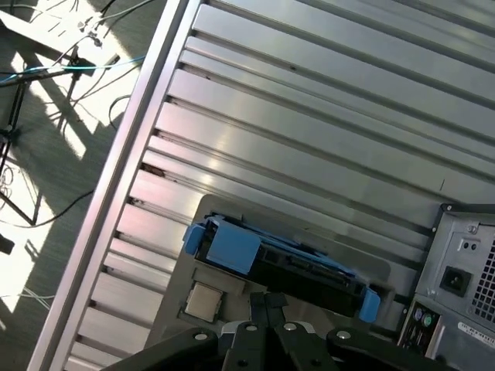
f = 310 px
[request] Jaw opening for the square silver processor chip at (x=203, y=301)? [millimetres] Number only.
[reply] 32
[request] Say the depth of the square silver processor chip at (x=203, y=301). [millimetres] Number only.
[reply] 314
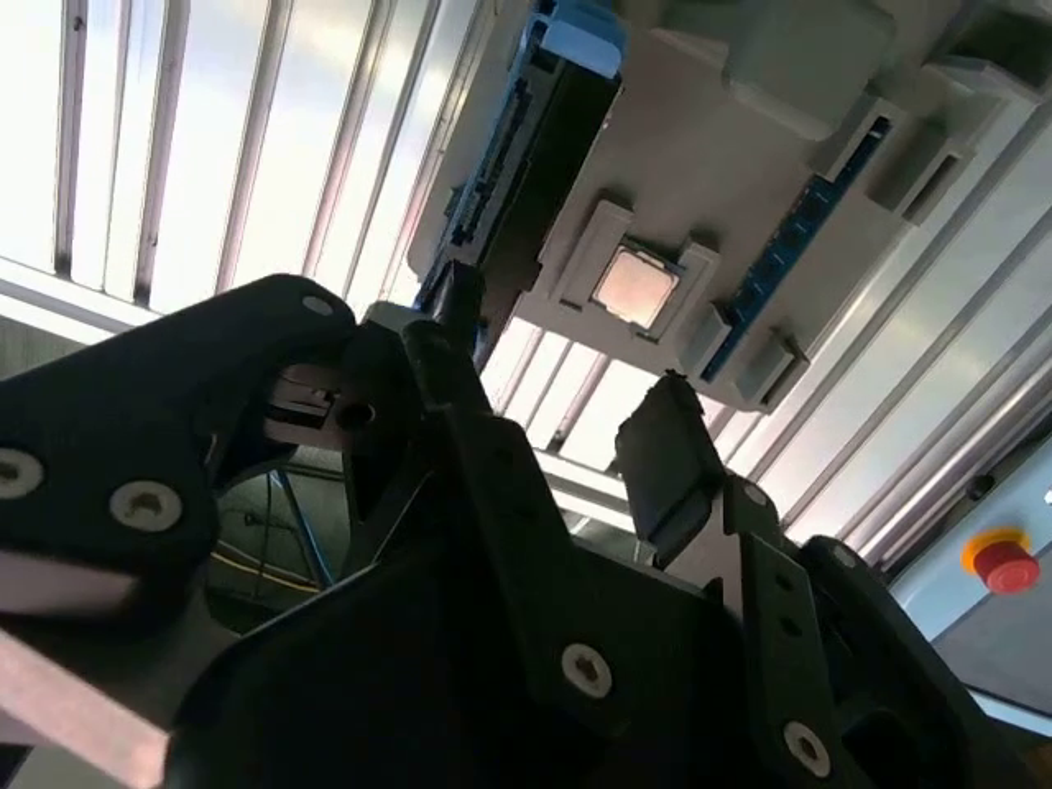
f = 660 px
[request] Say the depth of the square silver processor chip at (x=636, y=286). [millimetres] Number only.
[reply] 313
